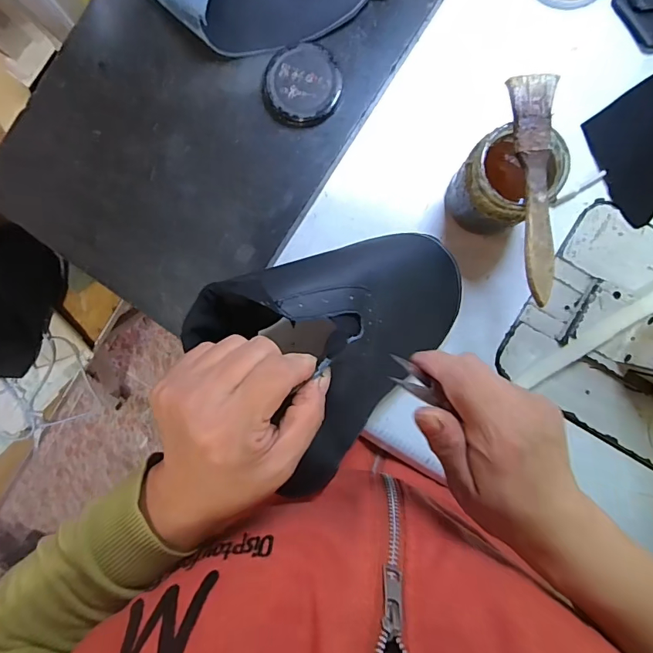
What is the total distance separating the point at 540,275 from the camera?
0.902 feet

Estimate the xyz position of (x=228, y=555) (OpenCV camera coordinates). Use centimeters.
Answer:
(-5.2, 12.1, 23.8)

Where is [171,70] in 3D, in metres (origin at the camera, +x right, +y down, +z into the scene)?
(-0.135, -0.223, 0.374)

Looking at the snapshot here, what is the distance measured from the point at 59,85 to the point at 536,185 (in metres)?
0.406

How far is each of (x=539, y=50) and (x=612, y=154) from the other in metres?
0.112

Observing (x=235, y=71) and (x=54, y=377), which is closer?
(x=235, y=71)

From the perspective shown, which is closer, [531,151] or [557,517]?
[557,517]

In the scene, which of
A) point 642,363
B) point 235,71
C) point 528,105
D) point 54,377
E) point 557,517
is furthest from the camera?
point 54,377

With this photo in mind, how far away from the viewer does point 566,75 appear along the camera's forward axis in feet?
1.215

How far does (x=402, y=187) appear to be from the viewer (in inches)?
15.27

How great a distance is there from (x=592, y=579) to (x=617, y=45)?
406 millimetres

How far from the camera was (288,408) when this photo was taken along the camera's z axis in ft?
0.762

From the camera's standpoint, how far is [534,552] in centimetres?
23.2

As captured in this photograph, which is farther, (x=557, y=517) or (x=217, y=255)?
(x=217, y=255)

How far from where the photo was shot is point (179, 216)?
1.244 feet

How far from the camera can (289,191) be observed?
369 mm

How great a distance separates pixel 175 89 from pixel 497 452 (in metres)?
0.378

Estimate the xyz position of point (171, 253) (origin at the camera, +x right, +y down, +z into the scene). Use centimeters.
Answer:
(-13.6, -6.4, 38.3)

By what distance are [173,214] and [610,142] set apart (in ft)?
1.241

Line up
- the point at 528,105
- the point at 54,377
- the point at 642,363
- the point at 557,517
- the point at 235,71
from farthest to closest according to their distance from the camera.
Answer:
the point at 54,377, the point at 235,71, the point at 642,363, the point at 528,105, the point at 557,517

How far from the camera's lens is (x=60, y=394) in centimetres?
65.1

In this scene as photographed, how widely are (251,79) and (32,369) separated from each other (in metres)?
0.516

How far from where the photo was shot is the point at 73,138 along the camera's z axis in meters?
0.381
